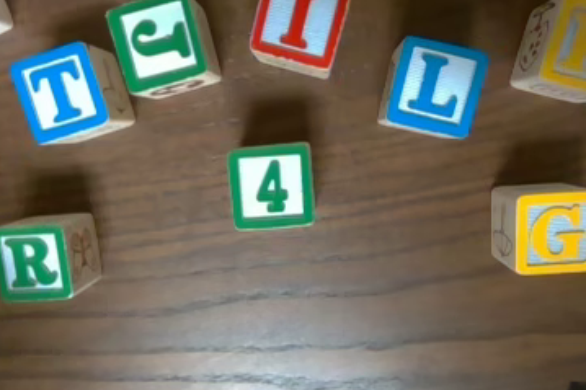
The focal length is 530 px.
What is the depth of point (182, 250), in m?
0.23
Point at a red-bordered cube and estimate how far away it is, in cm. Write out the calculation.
Location: (304, 4)
Edges: (258, 10), (342, 32)
Span in the image = √((342 − 258)² + (32 − 10)²) = 87 px
Real span ≈ 3.0 cm
Distance from the camera = focal length × real span / span in the image = 530 × 3.0 / 87 = 18.3 cm
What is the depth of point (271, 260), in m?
0.23
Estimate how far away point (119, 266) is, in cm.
23.6
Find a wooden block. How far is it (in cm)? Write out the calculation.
Location: (544, 212)
Edges: (546, 185), (546, 273)
Span in the image = 273 − 185 = 88 px
Real span ≈ 3.3 cm
Distance from the camera = focal length × real span / span in the image = 530 × 3.3 / 88 = 19.9 cm
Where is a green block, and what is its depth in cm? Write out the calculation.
Location: (271, 170)
Edges: (232, 191), (313, 183)
Span in the image = √((313 − 232)² + (191 − 183)²) = 81 px
Real span ≈ 3.0 cm
Distance from the camera = focal length × real span / span in the image = 530 × 3.0 / 81 = 19.6 cm
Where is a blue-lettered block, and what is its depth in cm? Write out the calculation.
Location: (438, 70)
Edges: (387, 78), (479, 98)
Span in the image = √((479 − 387)² + (98 − 78)²) = 94 px
Real span ≈ 3.3 cm
Distance from the camera = focal length × real span / span in the image = 530 × 3.3 / 94 = 18.6 cm
